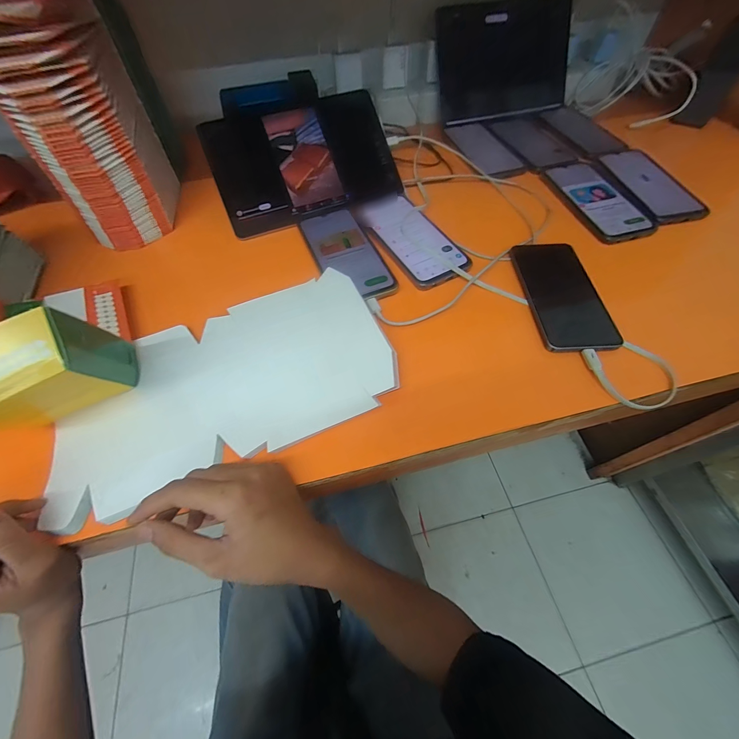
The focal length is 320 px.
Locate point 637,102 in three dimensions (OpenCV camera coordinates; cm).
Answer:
(51.6, -51.5, 62.0)

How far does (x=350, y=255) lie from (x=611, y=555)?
3.660 feet

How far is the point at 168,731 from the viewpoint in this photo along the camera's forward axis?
2.778 ft

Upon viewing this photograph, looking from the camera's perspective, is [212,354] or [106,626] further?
[106,626]

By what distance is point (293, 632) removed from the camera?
16.75 inches

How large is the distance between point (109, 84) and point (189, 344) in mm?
292

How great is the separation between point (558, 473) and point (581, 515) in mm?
127

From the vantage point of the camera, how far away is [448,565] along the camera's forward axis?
941 millimetres

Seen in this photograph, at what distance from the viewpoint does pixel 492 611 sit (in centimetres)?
88.6

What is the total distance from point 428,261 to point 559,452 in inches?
37.99

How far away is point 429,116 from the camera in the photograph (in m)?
0.590

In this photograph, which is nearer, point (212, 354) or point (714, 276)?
point (212, 354)

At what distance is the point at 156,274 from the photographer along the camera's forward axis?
418 mm

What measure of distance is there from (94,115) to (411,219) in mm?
368

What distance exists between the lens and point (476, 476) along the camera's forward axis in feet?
3.449

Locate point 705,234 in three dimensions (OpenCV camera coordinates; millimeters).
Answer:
(814, -327, 780)

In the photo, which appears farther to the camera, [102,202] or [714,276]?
[714,276]

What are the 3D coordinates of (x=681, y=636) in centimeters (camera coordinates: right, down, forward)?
(78.7, 67.5, 81.3)

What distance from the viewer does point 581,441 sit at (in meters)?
1.097

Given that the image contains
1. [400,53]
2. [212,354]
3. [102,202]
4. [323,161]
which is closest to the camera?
[212,354]

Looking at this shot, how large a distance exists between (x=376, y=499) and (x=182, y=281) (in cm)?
41.6

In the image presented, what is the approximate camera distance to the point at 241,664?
407 millimetres

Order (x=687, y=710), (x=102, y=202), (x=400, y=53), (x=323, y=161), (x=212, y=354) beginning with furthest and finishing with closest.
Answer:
1. (x=687, y=710)
2. (x=400, y=53)
3. (x=323, y=161)
4. (x=102, y=202)
5. (x=212, y=354)
